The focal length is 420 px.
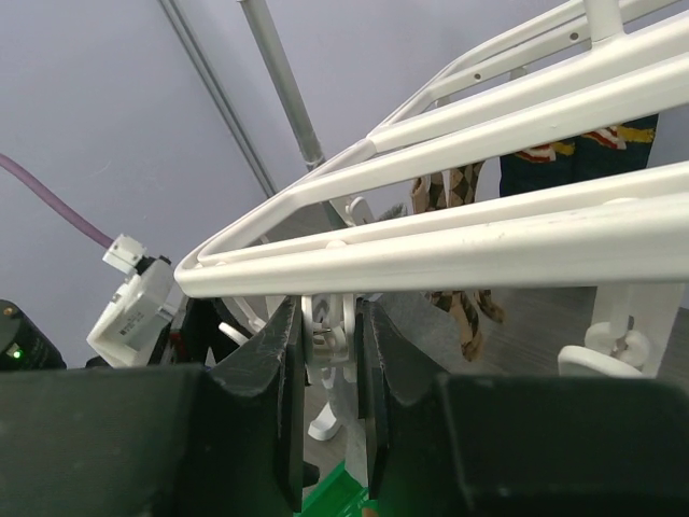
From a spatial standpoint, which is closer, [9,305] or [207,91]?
[9,305]

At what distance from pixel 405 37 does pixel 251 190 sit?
67.3cm

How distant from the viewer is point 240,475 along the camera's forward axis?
0.05 m

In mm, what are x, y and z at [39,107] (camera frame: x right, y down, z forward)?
(-565, -278, 769)

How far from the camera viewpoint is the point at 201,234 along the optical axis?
107.2 cm

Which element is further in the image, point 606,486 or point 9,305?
point 9,305

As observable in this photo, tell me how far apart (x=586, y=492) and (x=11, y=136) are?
0.98 meters

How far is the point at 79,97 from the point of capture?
807 mm

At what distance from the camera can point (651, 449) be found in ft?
0.10

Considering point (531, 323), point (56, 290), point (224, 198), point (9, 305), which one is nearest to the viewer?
point (9, 305)

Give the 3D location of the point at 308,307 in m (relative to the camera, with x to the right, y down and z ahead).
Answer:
(-0.012, 0.016, 0.133)

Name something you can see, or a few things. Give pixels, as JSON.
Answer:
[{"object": "white clip", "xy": [326, 321]}]

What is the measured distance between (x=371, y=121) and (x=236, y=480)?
2.383ft

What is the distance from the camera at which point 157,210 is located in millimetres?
976

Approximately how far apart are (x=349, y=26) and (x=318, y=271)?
1.940ft

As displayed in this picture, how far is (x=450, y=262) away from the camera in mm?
110

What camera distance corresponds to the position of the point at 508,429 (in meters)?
0.03

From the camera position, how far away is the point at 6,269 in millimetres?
804
